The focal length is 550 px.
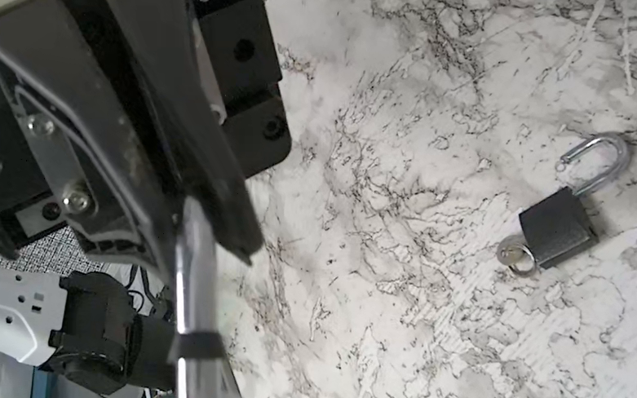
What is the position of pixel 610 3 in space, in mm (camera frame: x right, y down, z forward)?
(157, -102, 337)

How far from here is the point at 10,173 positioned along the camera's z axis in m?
0.14

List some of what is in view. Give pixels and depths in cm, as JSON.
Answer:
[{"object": "silver shackle", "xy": [192, 284], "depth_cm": 8.0}]

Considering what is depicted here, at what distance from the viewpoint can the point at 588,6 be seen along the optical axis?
1.134 ft

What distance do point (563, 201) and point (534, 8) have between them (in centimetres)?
13.0

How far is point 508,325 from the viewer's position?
0.32m

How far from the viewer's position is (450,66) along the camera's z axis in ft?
1.34

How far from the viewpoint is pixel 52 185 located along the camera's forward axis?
0.446 feet

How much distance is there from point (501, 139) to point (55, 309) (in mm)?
352

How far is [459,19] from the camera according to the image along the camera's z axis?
41.7cm

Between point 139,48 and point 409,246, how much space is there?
30.3cm

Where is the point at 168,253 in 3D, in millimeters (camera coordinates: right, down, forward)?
(-25, 8, 87)

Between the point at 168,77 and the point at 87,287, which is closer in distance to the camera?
the point at 168,77

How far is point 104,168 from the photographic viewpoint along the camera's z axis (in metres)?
0.09

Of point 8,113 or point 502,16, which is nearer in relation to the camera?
point 8,113

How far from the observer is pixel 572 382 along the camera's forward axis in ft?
0.95

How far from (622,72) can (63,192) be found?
0.968 ft

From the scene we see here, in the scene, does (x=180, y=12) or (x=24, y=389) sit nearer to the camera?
(x=180, y=12)
